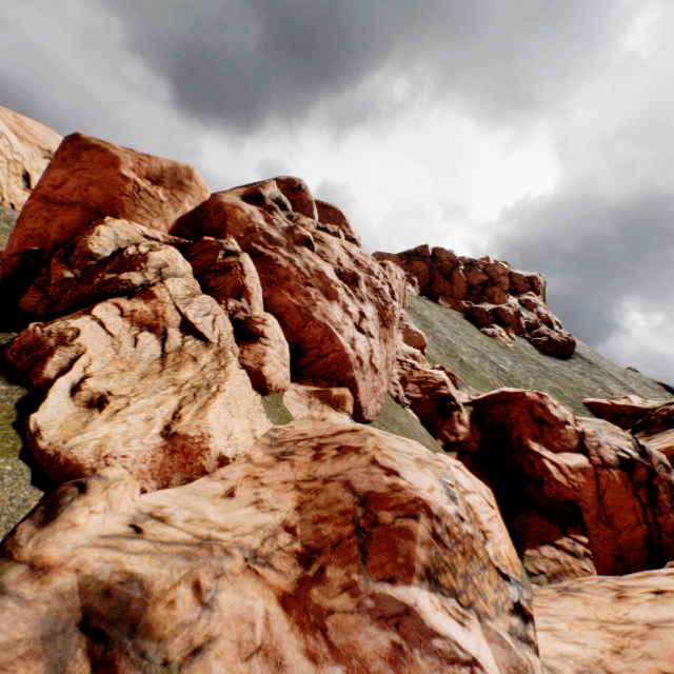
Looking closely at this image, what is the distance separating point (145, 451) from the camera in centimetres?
464

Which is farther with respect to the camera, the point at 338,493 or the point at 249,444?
the point at 249,444

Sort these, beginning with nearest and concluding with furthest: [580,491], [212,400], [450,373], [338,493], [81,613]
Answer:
[81,613]
[338,493]
[212,400]
[580,491]
[450,373]

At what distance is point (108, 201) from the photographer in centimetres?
891

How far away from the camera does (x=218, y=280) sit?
9.24m

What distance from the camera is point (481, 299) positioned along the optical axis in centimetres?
6944

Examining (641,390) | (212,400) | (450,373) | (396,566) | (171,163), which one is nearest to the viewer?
(396,566)

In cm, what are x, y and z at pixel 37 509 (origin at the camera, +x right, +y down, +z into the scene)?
(-318, 183, 357)

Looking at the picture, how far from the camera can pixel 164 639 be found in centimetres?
310

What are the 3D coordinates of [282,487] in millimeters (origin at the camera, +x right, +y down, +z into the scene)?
(-828, 2291, 5145)

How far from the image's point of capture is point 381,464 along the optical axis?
5.15 metres

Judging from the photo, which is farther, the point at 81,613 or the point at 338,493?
the point at 338,493

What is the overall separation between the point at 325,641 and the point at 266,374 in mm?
5301

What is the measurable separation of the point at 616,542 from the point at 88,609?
1611cm

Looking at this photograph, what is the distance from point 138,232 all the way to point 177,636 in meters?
9.19

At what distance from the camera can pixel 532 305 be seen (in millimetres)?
77938

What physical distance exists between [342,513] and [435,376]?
12850 millimetres

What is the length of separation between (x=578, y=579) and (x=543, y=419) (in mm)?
5887

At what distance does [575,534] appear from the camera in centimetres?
1153

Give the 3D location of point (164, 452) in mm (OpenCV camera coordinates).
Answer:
(-2473, 1656, 4840)

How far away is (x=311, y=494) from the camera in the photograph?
492 cm

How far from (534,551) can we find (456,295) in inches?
2305

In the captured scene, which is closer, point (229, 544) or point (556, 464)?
point (229, 544)
